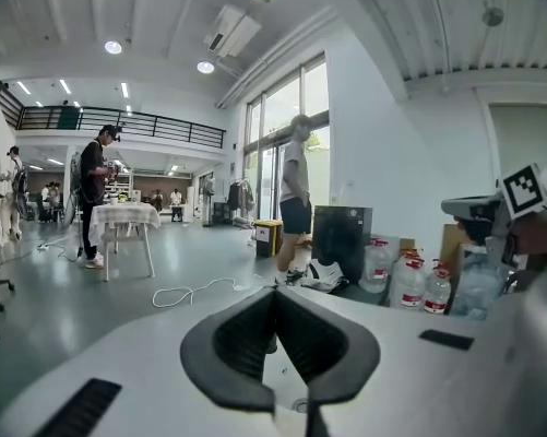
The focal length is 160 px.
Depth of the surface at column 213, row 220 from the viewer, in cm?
531.1

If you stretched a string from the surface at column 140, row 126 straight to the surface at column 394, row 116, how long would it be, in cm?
642.0

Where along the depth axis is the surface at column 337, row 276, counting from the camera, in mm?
1431

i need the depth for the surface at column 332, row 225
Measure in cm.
178.1

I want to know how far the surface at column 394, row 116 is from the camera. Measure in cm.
171.8

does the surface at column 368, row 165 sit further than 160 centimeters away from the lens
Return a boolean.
True

